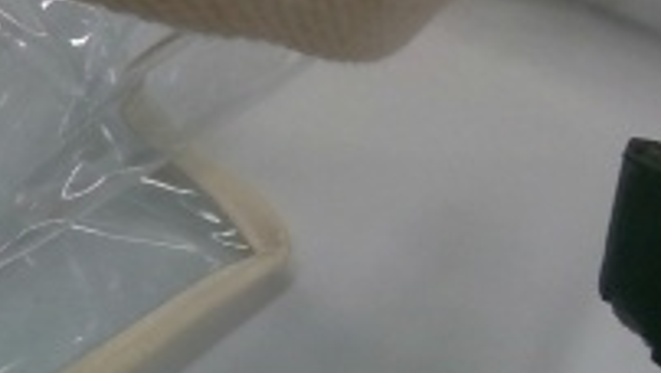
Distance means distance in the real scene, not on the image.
| pixel [407, 17] to pixel [184, 129] straight line | 14.9cm |
| camera depth of pixel [459, 289] | 21.1cm |
| viewer distance to pixel [171, 341] | 16.1cm |
| pixel [233, 142] ↔ pixel [171, 341] distance | 8.7cm |
| depth at pixel [233, 142] | 23.2cm |
| farther target (pixel [515, 348], pixel [407, 17]) | Pixel [515, 348] |
| depth reading for pixel [224, 103] | 24.7cm |
| dist pixel [224, 103] to pixel [459, 289] | 9.9cm |
